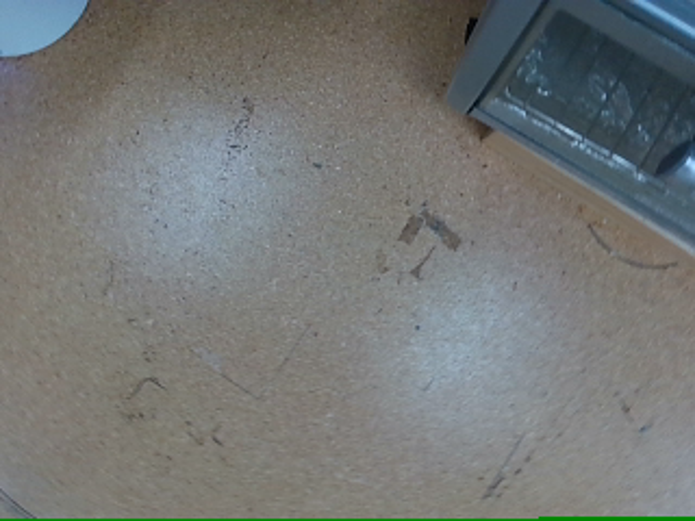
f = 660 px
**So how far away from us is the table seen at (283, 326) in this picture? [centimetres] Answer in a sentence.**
It's 52.8 cm away.

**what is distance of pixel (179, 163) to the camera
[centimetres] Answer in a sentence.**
It's 52.2 cm away.

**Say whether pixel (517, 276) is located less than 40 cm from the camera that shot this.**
nope

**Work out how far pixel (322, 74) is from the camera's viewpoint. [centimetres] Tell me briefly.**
Approximately 51.5 cm.

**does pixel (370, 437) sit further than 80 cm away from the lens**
nope

